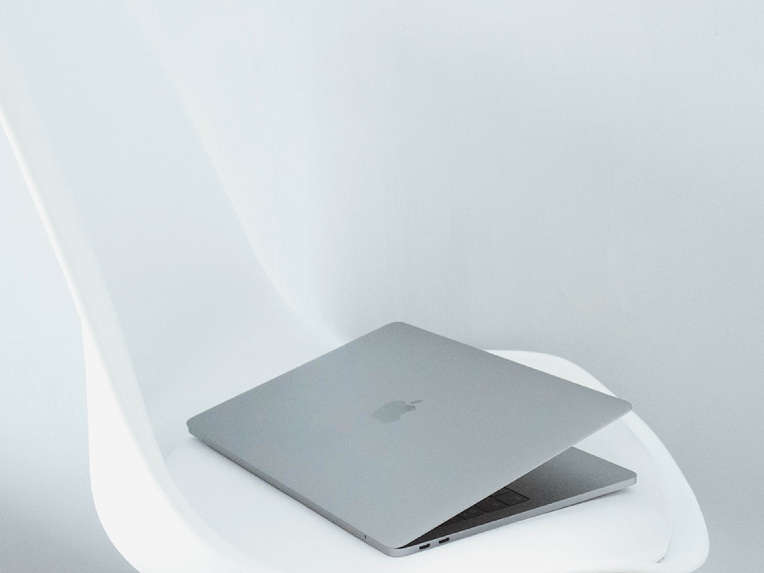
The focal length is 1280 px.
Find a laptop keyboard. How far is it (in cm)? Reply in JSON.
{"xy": [490, 504], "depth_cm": 100.5}
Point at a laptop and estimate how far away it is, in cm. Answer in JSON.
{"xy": [419, 440], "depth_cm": 103.0}
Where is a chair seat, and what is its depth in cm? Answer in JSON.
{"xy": [446, 569], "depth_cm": 92.1}
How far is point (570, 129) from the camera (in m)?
1.319
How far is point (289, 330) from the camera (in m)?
1.293
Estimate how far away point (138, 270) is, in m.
1.127
